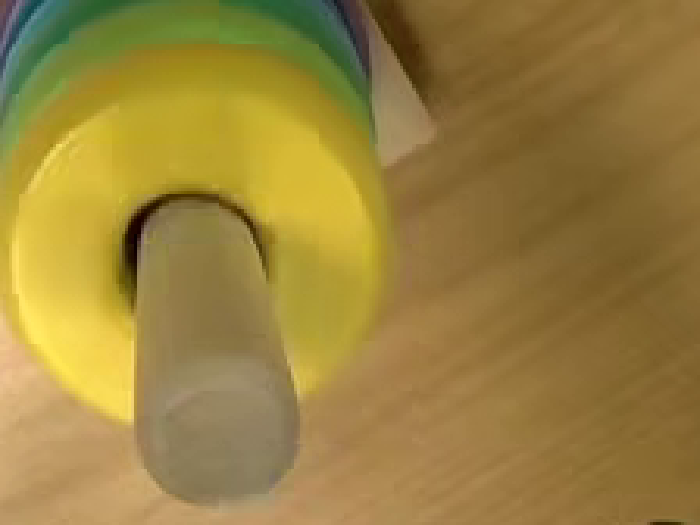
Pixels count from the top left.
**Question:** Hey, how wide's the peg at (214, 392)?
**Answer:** 1.5 cm.

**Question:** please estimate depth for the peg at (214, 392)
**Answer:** 11.3 cm.

